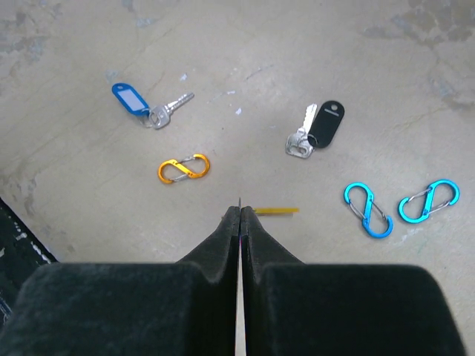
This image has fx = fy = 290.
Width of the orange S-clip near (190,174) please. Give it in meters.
approximately 0.02 meters
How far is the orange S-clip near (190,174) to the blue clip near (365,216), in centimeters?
approximately 16 centimeters
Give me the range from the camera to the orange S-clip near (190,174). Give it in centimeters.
approximately 28 centimeters
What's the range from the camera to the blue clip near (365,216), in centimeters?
approximately 25 centimeters
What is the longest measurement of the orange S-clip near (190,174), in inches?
approximately 2 inches
